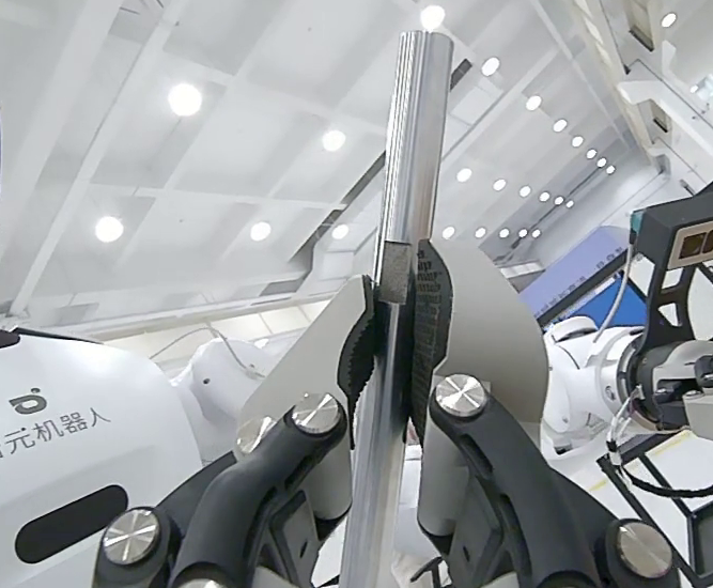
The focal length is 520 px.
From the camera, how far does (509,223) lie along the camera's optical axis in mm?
6382

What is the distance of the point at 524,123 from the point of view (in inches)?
238.47

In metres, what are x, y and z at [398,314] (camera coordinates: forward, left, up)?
(0.124, -0.007, -0.006)

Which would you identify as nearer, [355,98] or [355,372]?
[355,372]

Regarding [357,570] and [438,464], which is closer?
[438,464]

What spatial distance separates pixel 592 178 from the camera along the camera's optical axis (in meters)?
6.146

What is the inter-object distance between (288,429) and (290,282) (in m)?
6.345

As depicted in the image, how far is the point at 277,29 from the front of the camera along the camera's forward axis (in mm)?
3767

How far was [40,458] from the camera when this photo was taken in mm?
327

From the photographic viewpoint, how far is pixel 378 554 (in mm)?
129

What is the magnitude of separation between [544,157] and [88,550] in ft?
21.586

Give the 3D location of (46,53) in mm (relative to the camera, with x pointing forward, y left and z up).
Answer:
(3052, 1835, 1380)

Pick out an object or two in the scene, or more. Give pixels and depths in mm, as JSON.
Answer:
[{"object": "long metal rod", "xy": [413, 172], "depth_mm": 123}]

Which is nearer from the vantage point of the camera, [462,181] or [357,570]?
[357,570]

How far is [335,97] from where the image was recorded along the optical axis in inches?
181.43

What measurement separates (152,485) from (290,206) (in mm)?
5305

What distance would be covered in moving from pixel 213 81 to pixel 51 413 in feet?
12.960

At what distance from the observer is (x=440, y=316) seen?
11.0 centimetres
